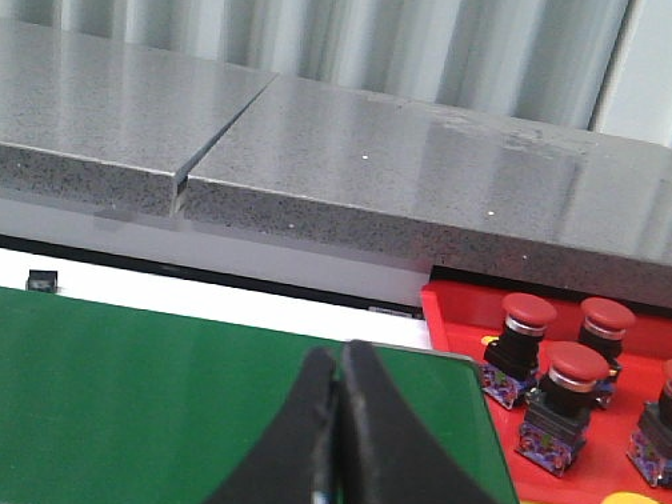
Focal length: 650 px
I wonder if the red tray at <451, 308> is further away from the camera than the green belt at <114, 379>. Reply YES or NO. YES
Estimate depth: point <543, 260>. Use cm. 54.4 cm
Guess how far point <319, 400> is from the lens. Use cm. 9.2 cm
